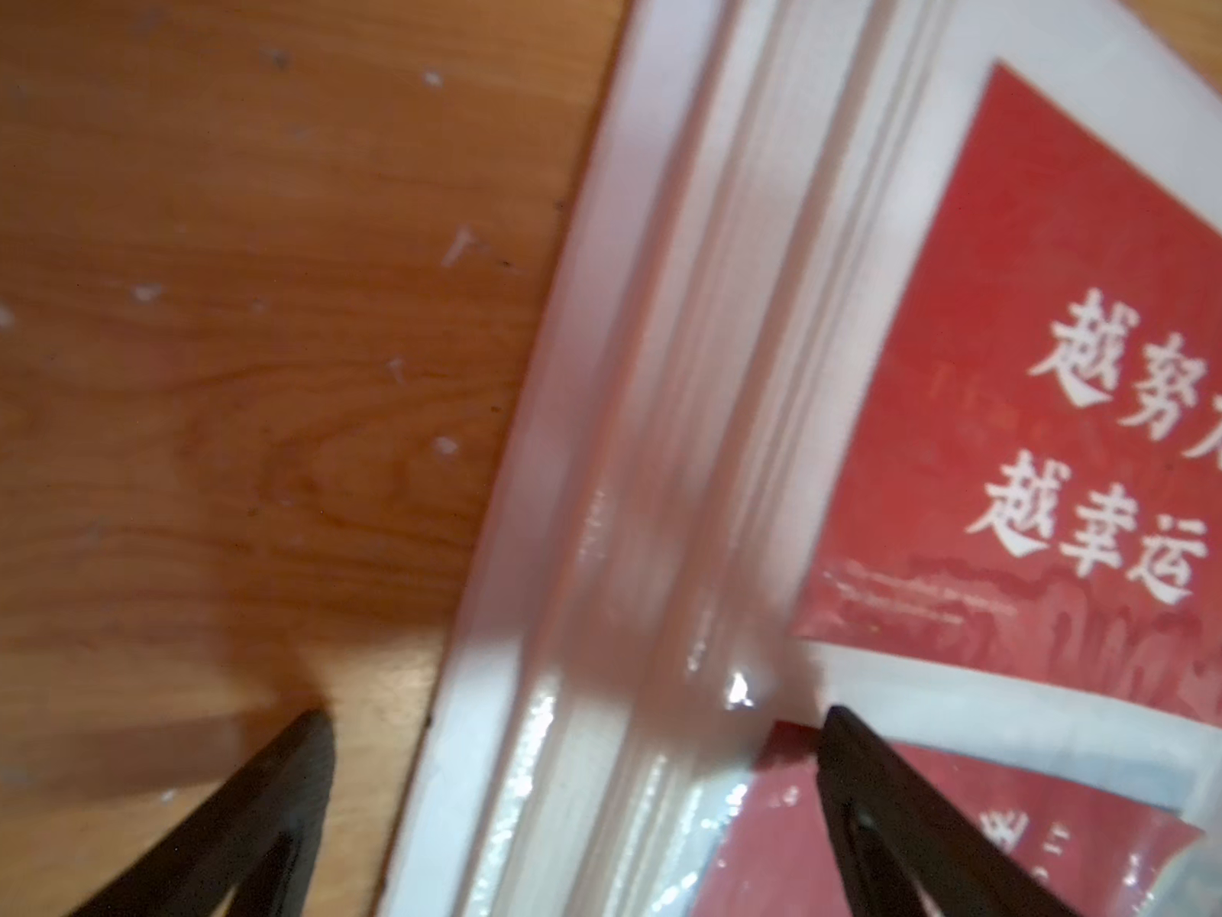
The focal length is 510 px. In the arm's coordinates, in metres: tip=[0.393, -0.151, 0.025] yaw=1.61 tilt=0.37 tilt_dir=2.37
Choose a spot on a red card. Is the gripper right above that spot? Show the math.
Red card: at (1061, 536)
Going straight down, the gripper lands at: (561, 724)
Offset right in the image ~ 0.107 m
Offset up in the image ~ 0.029 m
Image right, in the arm's axes = (cos(yaw), sin(yaw)) = (cos(1.61), sin(1.61)) = (-0.039, 0.999)
Image up, in the arm's axes = (-sin(yaw), cos(yaw)) = (-0.999, -0.039)
Move = offset right * image right + offset up * image up = 0.107 * (-0.039, 0.999) + 0.029 * (-0.999, -0.039) = (-0.033, 0.106) m
Target = tip + move = (0.393, -0.151) + (-0.033, 0.106) = (0.360, -0.045) m
Distance to move = sqrt((-0.033)**2 + 0.106**2) = 0.111 m
Lined up (within 0.02 m)? 0.111 >= 0.02, so no
